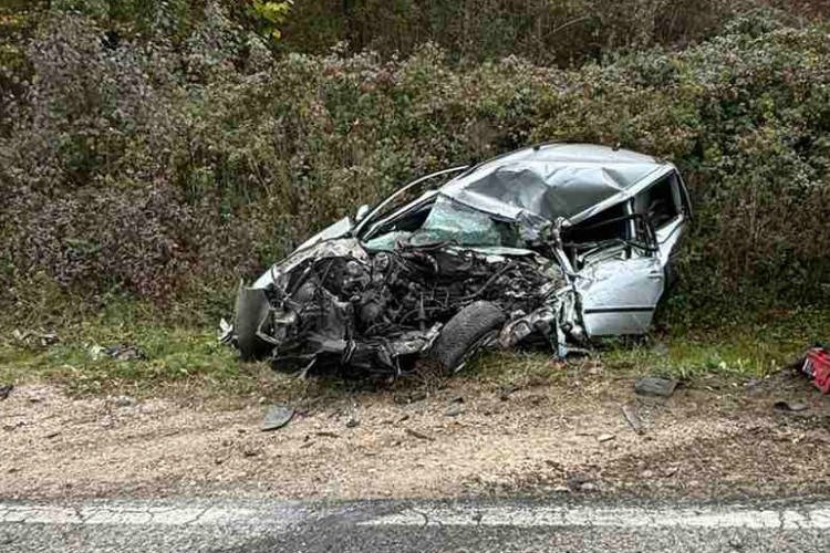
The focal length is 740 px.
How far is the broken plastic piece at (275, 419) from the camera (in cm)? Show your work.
Opposite edges: (262, 420), (294, 413)
Real span ≈ 21.1 cm
Apparent span = √((294 - 262)² + (420 - 413)²) = 33 px
Distance = focal length · real span / apparent span = 740 · 21.1 / 33 = 473.2 cm
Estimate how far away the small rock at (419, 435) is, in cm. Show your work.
Opposite edges: (404, 429), (432, 440)
Real span ≈ 17.4 cm
Apparent span = √((432 - 404)² + (440 - 429)²) = 30 px
Distance = focal length · real span / apparent span = 740 · 17.4 / 30 = 429.2 cm
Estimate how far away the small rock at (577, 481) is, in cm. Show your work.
Opposite edges: (566, 482), (592, 482)
Real span ≈ 12.5 cm
Apparent span = 592 - 566 = 26 px
Distance = focal length · real span / apparent span = 740 · 12.5 / 26 = 355.8 cm
